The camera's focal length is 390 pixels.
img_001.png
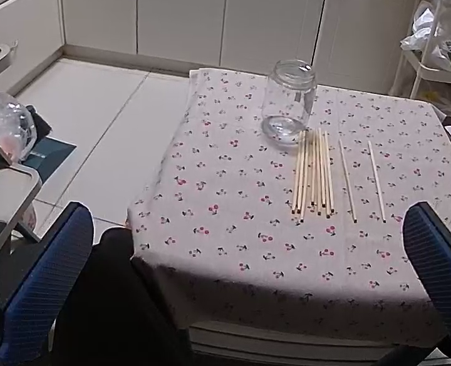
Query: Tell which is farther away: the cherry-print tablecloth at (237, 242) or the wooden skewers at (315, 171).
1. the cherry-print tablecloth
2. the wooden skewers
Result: 2. the wooden skewers
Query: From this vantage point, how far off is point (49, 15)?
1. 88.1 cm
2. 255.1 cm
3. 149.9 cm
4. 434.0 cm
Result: 3. 149.9 cm
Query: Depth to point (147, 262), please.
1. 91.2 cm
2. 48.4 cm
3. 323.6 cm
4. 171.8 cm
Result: 2. 48.4 cm
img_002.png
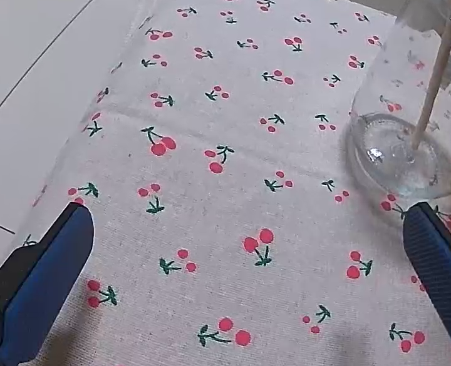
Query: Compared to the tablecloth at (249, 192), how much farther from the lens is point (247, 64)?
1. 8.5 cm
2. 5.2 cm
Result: 2. 5.2 cm
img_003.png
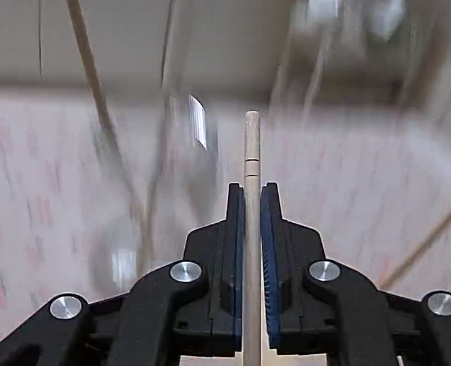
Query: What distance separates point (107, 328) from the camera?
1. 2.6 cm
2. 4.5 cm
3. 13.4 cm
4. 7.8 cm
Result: 4. 7.8 cm
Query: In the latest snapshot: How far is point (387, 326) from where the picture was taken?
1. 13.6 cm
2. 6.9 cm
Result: 2. 6.9 cm
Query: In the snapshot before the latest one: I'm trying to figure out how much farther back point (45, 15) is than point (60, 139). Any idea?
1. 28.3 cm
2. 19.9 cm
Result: 2. 19.9 cm
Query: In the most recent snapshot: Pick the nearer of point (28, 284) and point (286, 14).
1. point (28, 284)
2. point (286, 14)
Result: 1. point (28, 284)
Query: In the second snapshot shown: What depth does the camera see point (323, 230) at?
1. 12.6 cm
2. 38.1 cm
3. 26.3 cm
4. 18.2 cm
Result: 4. 18.2 cm
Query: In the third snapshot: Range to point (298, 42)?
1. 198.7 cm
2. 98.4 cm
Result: 2. 98.4 cm
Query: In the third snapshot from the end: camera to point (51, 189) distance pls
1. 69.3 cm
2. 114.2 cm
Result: 2. 114.2 cm
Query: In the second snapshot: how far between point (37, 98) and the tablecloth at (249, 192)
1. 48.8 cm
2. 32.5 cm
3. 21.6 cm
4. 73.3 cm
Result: 4. 73.3 cm
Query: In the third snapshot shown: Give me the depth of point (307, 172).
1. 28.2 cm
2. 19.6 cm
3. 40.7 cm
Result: 3. 40.7 cm
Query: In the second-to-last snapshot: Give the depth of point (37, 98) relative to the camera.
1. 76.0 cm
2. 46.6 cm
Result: 1. 76.0 cm
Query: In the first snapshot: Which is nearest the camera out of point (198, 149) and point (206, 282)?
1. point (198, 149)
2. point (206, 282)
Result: 2. point (206, 282)
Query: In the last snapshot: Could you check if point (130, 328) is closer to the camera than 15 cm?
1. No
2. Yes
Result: 2. Yes
